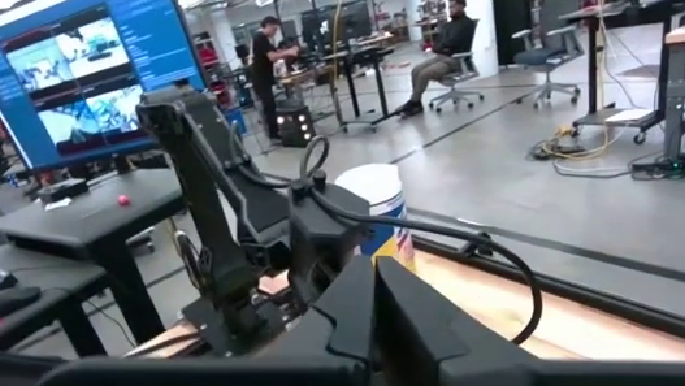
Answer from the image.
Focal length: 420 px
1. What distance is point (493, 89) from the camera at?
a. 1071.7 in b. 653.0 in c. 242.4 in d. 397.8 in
c
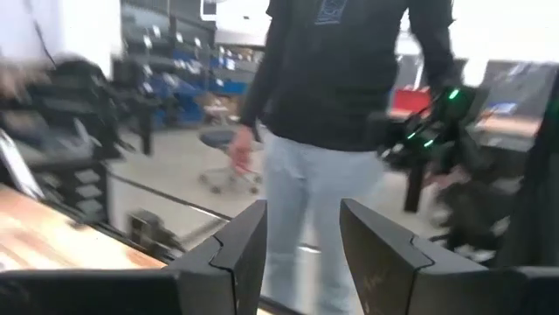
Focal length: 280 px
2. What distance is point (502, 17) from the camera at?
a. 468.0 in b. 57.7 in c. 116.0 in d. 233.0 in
c
